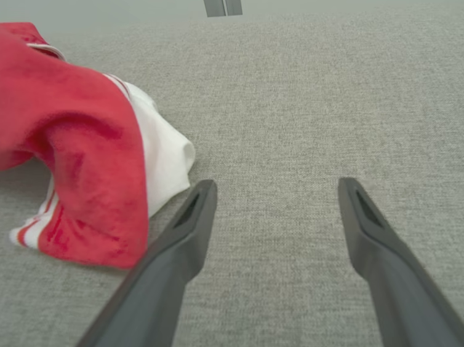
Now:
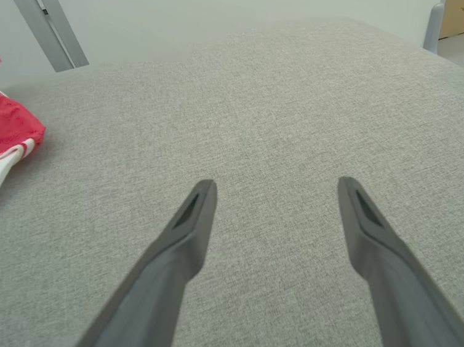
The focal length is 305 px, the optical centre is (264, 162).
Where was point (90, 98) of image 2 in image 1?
[274, 64]
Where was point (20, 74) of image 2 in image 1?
[170, 9]
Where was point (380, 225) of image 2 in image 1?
on the gripper
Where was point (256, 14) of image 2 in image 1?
out of view
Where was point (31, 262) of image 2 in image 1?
out of view
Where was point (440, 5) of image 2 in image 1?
out of view
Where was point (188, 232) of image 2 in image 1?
on the gripper
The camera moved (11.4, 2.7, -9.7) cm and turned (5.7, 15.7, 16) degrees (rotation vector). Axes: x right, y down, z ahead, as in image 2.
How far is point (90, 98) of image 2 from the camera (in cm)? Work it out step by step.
Match in image 1: (274, 64)
Lens distortion: small
Without the rotation = (274, 64) rotated by (-5.7, -15.7, -16) degrees = (167, 106)
Parallax in x = 167 − 90 = 77 px
Pixels from centre = 167 − 264 = -97 px
Depth = (focal length × move right − pixels from centre × move ahead) ÷ parallax = (305 × 11.4 − (-97) × (-9.7)) ÷ 77 = (3477 − 940.9) ÷ 77 = 2536.1 ÷ 77 = 32.9 cm
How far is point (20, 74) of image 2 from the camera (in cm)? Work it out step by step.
Match in image 1: (170, 9)
Lens distortion: too large to triangulate
Depth ≈ 66.0 cm
